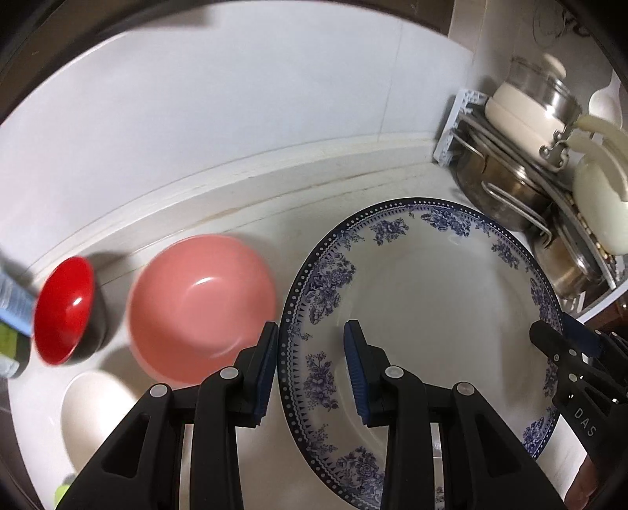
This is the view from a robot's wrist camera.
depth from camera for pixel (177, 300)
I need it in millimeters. 194 mm
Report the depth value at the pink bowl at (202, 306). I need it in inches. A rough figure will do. 8 in
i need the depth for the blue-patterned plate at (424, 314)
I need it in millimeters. 133 mm
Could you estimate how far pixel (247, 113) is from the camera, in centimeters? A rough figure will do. 20 cm
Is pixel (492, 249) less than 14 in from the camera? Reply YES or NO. YES
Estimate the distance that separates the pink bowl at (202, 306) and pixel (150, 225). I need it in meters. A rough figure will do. 0.12 m
